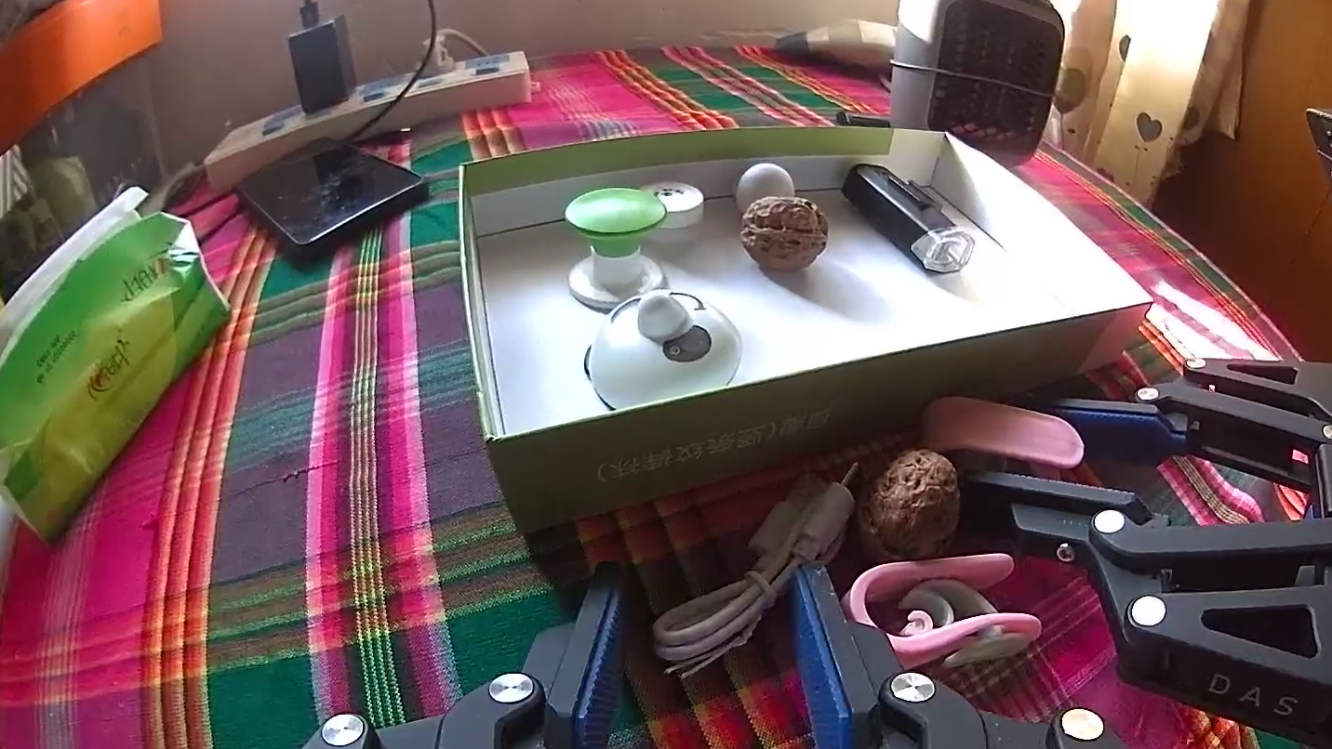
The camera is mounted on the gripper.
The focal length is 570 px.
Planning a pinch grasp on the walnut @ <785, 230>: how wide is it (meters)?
Best guess: 0.03 meters.

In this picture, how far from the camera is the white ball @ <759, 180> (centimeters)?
It's roughly 22 centimeters from the lens.

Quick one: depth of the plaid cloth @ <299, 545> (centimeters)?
I'd estimate 12 centimeters.

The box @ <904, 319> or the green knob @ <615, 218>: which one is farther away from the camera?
The box is the more distant one.

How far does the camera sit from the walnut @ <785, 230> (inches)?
The walnut @ <785, 230> sits about 8 inches away.

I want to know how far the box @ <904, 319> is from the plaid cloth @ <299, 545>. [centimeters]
My estimate is 21 centimeters.

